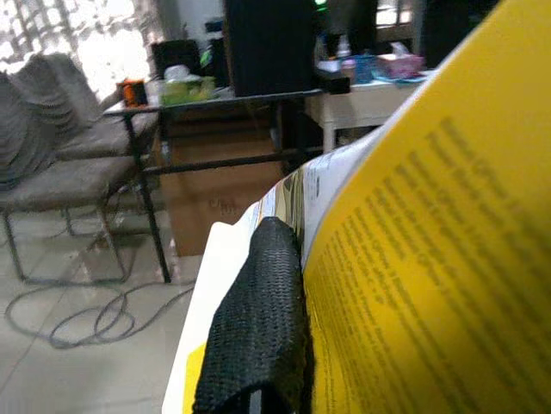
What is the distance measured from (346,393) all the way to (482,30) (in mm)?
64

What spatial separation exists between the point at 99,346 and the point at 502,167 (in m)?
1.311

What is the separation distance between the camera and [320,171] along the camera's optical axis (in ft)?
0.257

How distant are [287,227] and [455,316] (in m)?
0.045

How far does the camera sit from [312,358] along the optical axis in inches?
2.71

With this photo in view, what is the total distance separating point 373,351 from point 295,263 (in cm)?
2.2

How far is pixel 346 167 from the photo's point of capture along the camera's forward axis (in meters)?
0.068

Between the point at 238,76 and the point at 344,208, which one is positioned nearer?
the point at 344,208

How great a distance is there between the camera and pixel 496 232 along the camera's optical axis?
0.052 metres

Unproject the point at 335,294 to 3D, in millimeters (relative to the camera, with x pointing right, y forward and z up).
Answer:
(11, 64, -17)

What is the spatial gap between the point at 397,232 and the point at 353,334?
0.064 ft

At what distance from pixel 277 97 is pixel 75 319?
1.039 m

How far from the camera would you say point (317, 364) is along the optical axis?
6.8 cm

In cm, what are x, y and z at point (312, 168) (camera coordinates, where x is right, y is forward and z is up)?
(0.9, 8.5, 0.8)

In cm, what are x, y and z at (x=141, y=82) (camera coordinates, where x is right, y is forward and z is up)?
(-40.6, 106.8, 36.7)

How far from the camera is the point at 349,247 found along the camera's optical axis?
0.063 meters

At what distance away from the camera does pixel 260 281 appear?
6.7 cm

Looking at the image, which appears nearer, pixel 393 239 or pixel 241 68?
pixel 393 239

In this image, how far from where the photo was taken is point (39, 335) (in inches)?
46.24

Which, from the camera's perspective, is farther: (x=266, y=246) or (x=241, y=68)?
(x=241, y=68)

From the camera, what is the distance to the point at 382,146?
6.5 cm
